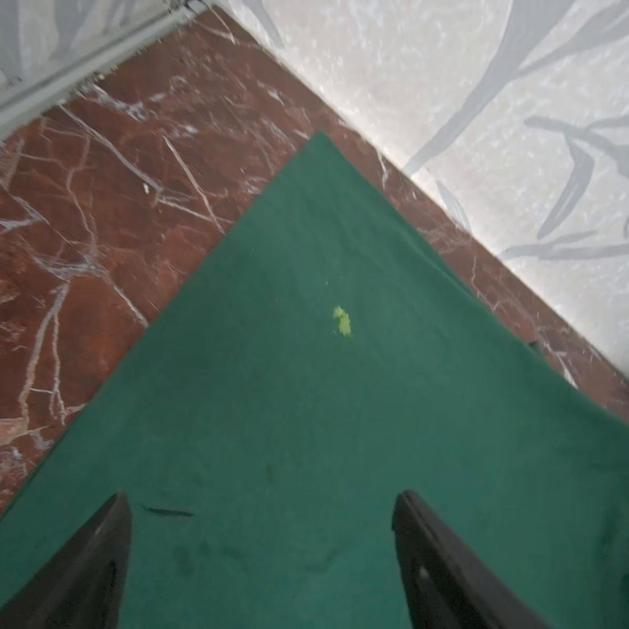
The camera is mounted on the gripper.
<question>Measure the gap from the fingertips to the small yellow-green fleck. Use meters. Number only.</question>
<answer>0.280</answer>
